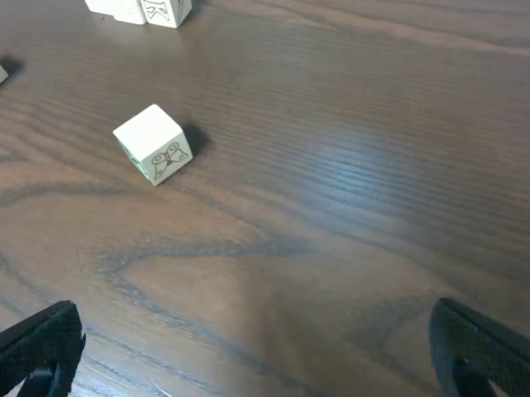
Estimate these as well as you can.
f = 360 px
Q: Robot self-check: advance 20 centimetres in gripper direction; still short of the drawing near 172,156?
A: No.
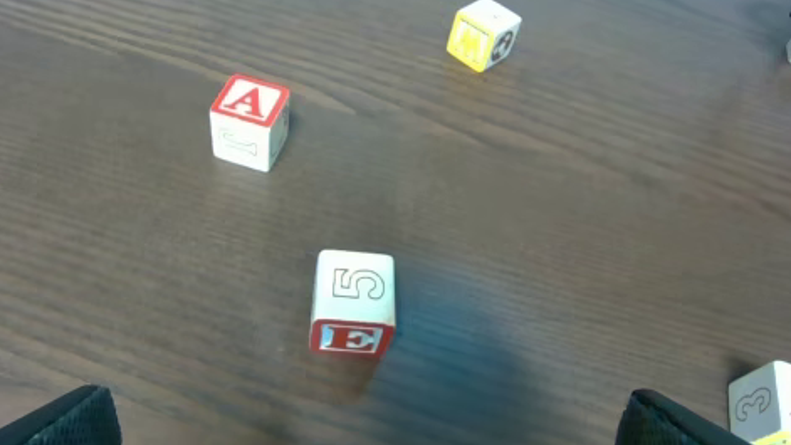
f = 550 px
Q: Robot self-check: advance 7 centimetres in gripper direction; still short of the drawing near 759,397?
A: Yes.
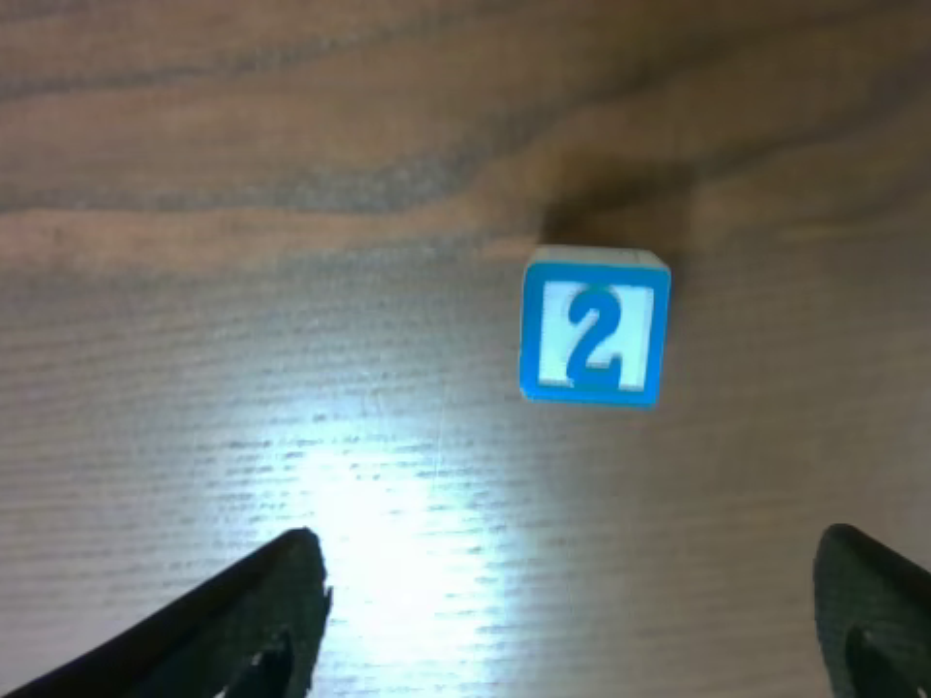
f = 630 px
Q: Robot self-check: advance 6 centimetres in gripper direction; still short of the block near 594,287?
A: No.
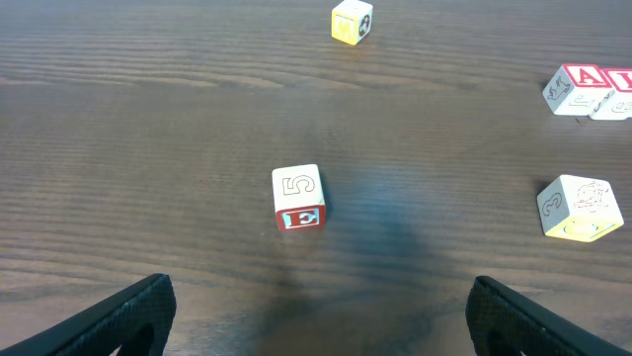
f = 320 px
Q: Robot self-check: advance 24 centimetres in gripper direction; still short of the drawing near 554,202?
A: No.
